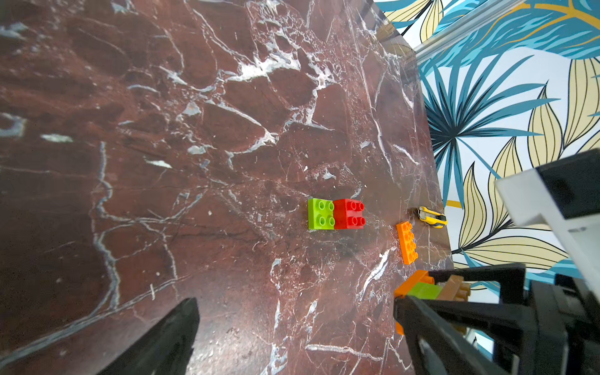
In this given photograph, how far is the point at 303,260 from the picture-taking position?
22.0 centimetres

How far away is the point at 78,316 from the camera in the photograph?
4.41 inches

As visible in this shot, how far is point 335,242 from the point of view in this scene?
0.26 m

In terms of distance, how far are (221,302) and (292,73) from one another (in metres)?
0.24

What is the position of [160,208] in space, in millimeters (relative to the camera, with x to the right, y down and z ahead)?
(-96, 14, 145)

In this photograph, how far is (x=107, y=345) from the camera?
0.384 ft

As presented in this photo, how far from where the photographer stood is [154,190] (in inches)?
5.68

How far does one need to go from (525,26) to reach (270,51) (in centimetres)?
66.6

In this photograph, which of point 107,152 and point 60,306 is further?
point 107,152

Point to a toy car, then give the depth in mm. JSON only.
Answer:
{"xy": [431, 217], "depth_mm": 450}

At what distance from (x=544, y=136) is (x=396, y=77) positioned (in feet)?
1.15

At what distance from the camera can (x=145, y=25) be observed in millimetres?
158

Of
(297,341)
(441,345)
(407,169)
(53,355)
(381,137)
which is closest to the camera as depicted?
(441,345)

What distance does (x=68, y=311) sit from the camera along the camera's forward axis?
0.11m

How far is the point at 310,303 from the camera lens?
216mm

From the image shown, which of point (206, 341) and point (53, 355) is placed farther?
point (206, 341)

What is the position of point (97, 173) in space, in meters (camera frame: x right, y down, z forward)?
(-0.122, -0.008, 0.127)

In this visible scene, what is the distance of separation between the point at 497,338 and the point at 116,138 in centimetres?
25.3
